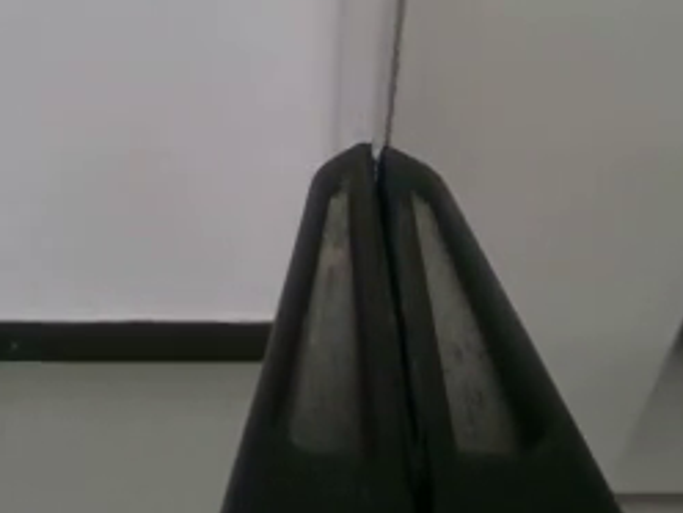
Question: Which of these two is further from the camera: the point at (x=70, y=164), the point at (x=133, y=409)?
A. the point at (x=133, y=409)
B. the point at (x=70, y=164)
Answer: A. the point at (x=133, y=409)

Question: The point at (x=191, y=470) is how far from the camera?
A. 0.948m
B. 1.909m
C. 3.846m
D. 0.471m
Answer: A. 0.948m

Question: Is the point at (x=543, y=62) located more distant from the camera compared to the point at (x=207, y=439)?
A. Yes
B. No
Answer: B. No

